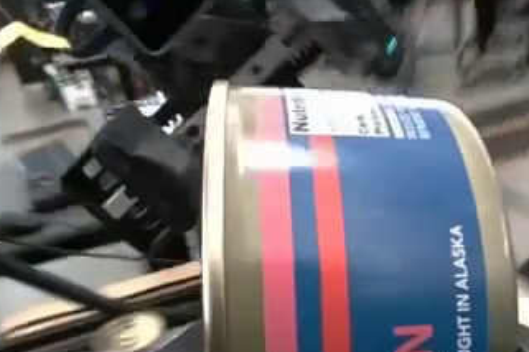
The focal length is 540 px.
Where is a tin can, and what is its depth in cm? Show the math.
Location: (363, 323)
Edge pixels: (205, 302), (515, 284)
Apparent span = sqrt((515 - 205)^2 + (302 - 284)^2) = 311 px
Actual span: about 4.7 cm
Depth = focal length * actual span / apparent span = 540 * 4.7 / 311 = 8.2 cm
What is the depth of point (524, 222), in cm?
268.3
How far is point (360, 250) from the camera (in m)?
0.079
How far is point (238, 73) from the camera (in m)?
0.249
